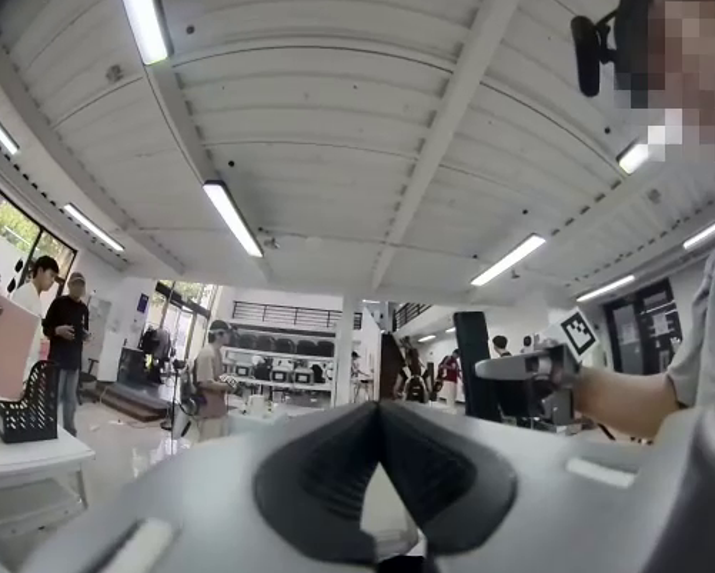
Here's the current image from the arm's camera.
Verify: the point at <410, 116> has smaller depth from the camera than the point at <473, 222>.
yes

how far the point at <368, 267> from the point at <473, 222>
The real-world distance between the point at <368, 267> and the point at <473, 222> is approximately 1.76 m.

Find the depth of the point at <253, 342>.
In camera coordinates, the point at <253, 342> has a depth of 3.09 m.

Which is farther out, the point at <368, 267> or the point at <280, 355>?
Comparing how far the point at <368, 267> and the point at <280, 355> are from the camera, the farther is the point at <368, 267>.

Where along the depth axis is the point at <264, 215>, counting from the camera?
The point at <264, 215> has a depth from the camera of 2.41 m.

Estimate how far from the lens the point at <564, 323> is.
The estimated depth of the point at <564, 323> from the camera is 0.22 m.

